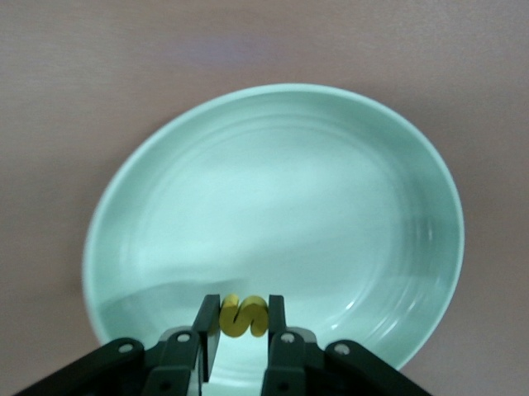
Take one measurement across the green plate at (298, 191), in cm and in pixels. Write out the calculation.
True span ≈ 18.5 cm
Opposite edges: (98, 205), (463, 235)
Span in pixels = sqrt((463 - 98)^2 + (235 - 205)^2) = 366 px
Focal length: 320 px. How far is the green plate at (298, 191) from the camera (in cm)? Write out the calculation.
Depth = focal length * true span / span in pixels = 320 * 18.5 / 366 = 16.2 cm
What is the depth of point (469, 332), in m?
0.233
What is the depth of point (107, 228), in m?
0.149
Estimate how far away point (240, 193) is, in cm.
17.1
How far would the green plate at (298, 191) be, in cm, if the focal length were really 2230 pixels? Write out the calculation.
Depth = focal length * true span / span in pixels = 2230 * 18.5 / 366 = 112.7 cm
